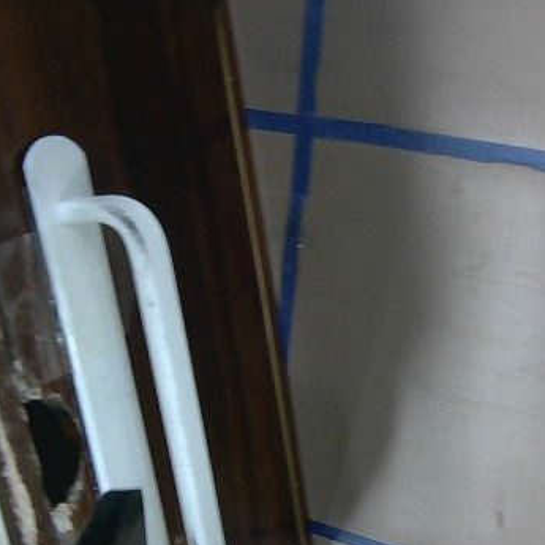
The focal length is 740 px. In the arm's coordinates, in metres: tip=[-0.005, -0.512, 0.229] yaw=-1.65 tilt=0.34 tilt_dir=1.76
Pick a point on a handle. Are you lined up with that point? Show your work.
Handle: pixel (70, 215)
Where the gripper would land: (494, 273)
Gap right in the picture ~ -0.116 m
Gap up in the picture ~ 0.049 m
Picture right, in the arm's axes = (cos(yaw), sin(yaw)) = (cos(-1.65), sin(-1.65)) = (-0.079, -0.997)
Picture up, in the arm's axes = (-sin(yaw), cos(yaw)) = (0.997, -0.079)
Move = gap right * picture right + gap up * picture up = -0.116 * (-0.079, -0.997) + 0.049 * (0.997, -0.079) = (0.058, 0.112) m
Target = tip + move = (-0.005, -0.512) + (0.058, 0.112) = (0.053, -0.400) m
Length of the move = sqrt(0.058**2 + 0.112**2) = 0.126 m
Lined up (within 0.02 m)? 0.126 >= 0.02, so no
